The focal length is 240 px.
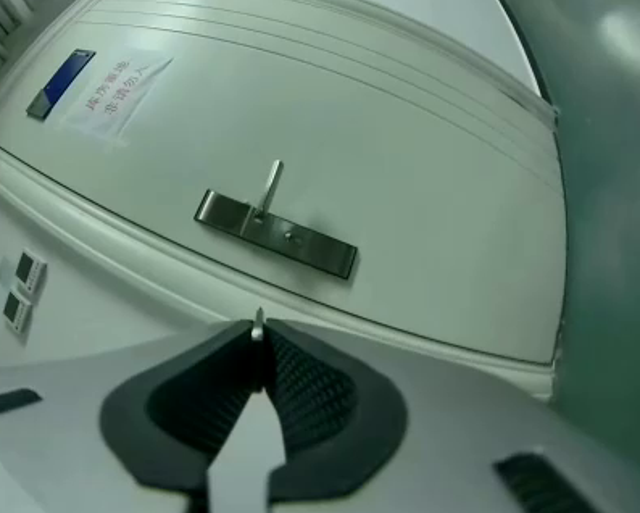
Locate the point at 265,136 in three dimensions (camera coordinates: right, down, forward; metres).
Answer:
(-0.114, -0.264, 0.483)

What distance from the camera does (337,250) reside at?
0.495 meters

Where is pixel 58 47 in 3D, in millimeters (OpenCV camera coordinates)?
(-861, -676, 319)

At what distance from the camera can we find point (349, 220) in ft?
1.685

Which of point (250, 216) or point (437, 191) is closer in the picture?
point (250, 216)

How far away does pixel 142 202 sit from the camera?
40.9cm

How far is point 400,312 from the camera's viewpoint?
52.8 centimetres

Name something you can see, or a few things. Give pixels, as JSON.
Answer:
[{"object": "small key", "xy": [255, 325]}]

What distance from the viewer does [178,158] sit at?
432 millimetres

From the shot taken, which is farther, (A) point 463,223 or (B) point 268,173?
(A) point 463,223

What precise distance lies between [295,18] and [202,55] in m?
0.332

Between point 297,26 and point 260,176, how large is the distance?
0.523 metres

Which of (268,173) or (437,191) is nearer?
(268,173)

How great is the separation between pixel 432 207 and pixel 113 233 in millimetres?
714

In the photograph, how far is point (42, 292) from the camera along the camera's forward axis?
13.27 inches

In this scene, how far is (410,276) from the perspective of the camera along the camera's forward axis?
539 millimetres

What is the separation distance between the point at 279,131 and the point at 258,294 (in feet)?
1.166

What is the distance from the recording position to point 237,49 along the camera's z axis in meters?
0.480
